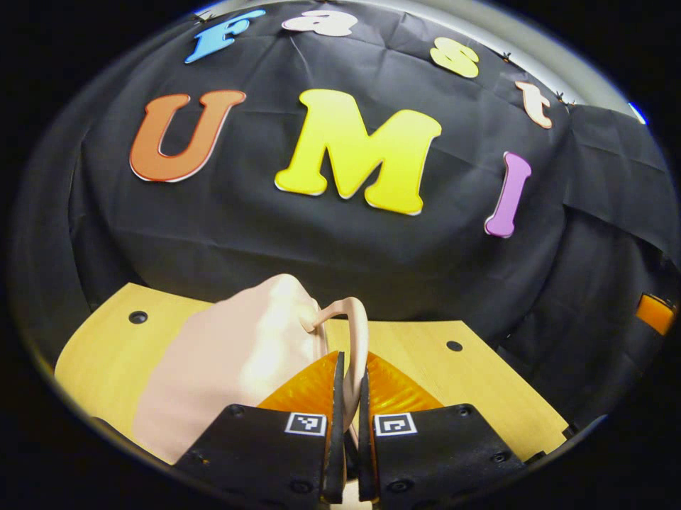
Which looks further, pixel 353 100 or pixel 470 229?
pixel 470 229

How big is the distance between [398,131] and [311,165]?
21.0cm

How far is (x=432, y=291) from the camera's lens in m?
0.586

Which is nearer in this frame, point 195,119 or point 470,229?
point 195,119

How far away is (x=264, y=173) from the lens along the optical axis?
1.399 feet

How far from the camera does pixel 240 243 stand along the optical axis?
0.470 metres

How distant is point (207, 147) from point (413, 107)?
1.566 feet

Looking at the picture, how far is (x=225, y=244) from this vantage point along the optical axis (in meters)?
0.465

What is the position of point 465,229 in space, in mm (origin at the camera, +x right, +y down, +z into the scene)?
(324, -77, 523)

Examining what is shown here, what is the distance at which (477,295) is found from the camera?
0.626 m

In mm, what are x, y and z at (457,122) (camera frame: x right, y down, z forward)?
(288, -386, 426)

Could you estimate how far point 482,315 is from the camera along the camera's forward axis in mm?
669

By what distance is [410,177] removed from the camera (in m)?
0.456

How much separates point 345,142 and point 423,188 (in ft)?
0.677

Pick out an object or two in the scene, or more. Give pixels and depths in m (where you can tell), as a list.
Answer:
- pale pink suitcase lid (237, 354)
- table (493, 382): 0.390 m

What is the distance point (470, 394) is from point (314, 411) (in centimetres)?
49.8

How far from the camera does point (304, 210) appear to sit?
46.0 centimetres
